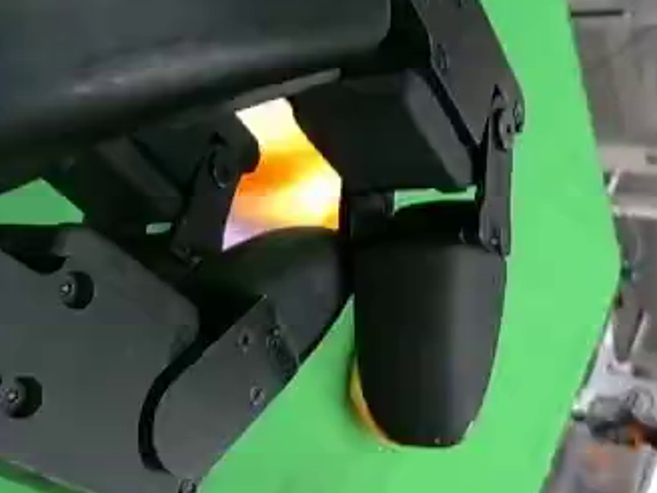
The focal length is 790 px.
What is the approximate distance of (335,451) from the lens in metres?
0.437

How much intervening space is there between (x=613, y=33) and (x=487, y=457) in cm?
77.3

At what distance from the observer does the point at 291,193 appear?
365 millimetres

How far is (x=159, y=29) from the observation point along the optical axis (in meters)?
0.069

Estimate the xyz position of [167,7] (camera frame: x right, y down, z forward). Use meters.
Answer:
(-0.014, -0.021, 0.070)

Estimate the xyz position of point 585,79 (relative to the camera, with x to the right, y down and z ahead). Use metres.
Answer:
(0.413, -0.270, 1.241)

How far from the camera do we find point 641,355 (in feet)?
7.116

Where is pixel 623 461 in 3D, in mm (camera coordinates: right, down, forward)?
(814, 598, 2098)

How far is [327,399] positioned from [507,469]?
0.273 m

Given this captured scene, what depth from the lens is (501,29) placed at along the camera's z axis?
0.542 meters

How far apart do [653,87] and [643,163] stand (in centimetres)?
21.1

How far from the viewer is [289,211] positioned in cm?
36.5

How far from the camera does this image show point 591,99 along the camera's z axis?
4.179 feet

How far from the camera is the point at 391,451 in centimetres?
48.5

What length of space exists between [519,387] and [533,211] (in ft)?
0.476

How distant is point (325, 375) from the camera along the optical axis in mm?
423
